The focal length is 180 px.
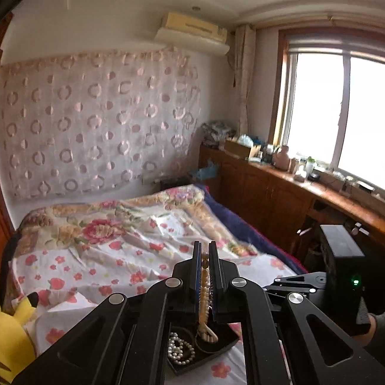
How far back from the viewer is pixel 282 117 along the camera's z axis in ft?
5.715

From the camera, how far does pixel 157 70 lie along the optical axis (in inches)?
63.55

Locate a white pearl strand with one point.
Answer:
[180,349]

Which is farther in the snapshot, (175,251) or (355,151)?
(355,151)

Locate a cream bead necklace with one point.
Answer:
(204, 296)

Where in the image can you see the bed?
(117,255)

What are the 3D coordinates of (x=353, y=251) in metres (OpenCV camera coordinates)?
(0.118, 0.043, 0.090)

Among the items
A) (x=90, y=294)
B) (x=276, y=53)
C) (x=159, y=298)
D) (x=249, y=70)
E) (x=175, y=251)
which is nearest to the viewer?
(x=159, y=298)

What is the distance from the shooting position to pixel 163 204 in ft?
4.227

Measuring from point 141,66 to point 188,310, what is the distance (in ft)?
6.770

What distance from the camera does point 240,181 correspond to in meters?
1.792

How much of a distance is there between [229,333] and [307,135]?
1.949 meters

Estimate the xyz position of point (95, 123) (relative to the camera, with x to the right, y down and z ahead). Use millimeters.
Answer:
(-976, -698, 1549)

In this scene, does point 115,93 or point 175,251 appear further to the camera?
point 115,93

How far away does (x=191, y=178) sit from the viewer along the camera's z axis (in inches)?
82.51

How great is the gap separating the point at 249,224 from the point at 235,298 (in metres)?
1.773

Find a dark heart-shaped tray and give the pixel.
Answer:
(182, 369)

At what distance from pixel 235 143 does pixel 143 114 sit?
3.320ft

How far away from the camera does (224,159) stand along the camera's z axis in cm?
194.8

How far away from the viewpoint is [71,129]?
1434 millimetres

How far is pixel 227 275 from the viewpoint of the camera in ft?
0.272
